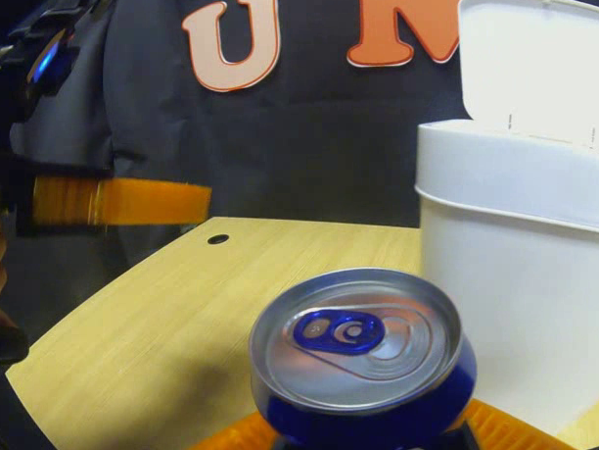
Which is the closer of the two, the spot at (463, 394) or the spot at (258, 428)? The spot at (463, 394).
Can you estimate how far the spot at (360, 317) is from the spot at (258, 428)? 2.7 inches.
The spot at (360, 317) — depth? 3.4 inches.
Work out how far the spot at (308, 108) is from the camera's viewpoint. 23.7 inches.
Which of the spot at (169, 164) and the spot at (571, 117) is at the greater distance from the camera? The spot at (169, 164).
